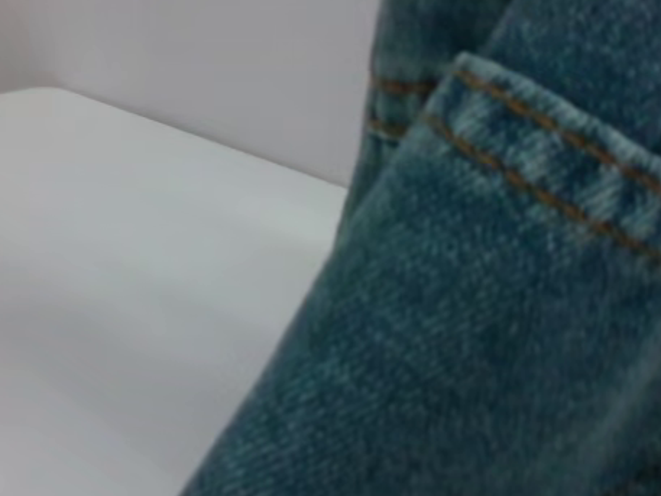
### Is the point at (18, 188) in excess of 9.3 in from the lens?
Yes.

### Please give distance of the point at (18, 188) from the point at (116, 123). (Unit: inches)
5.1

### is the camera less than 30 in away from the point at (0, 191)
Yes.

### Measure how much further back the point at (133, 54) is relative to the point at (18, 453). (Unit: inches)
12.1

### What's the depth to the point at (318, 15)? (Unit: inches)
18.6

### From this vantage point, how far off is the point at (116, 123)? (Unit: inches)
23.8

